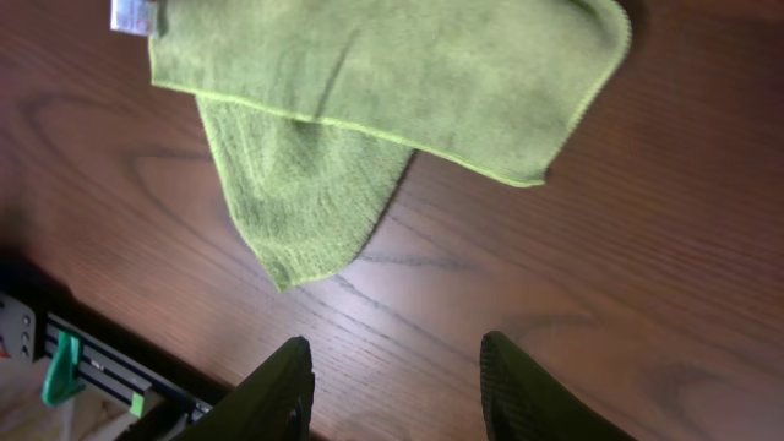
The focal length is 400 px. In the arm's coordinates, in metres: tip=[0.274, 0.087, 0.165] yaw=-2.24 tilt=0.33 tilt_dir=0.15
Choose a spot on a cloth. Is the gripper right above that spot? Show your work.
Cloth: pixel (463, 80)
Going straight down, the gripper lands at: (456, 218)
Error right in the picture ≈ 0.003 m
Error up in the picture ≈ 0.087 m
Picture right, in the arm's axes = (cos(yaw), sin(yaw)) = (cos(-2.24), sin(-2.24)) = (-0.620, -0.784)
Picture up, in the arm's axes = (-sin(yaw), cos(yaw)) = (0.784, -0.620)
Move = error right · picture right + error up · picture up = 0.003 · (-0.620, -0.784) + 0.087 · (0.784, -0.620) = (0.066, -0.056) m
New position = tip + move = (0.274, 0.087) + (0.066, -0.056) = (0.340, 0.031) m
Distance to move = √(0.066² + (-0.056)²) = 0.087 m
Lined up (within 0.02 m)? 0.087 ≥ 0.02, so no
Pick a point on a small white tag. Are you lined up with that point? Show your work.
Small white tag: pixel (126, 20)
Going straight down, the gripper lands at: (456, 218)
Error right in the picture ≈ -0.213 m
Error up in the picture ≈ 0.127 m
Picture right, in the arm's axes = (cos(yaw), sin(yaw)) = (cos(-2.24), sin(-2.24)) = (-0.620, -0.784)
Picture up, in the arm's axes = (-sin(yaw), cos(yaw)) = (0.784, -0.620)
Move = error right · picture right + error up · picture up = -0.213 · (-0.620, -0.784) + 0.127 · (0.784, -0.620) = (0.232, 0.088) m
New position = tip + move = (0.274, 0.087) + (0.232, 0.088) = (0.506, 0.175) m
Distance to move = √(0.232² + 0.088²) = 0.248 m
Lined up (within 0.02 m)? 0.248 ≥ 0.02, so no
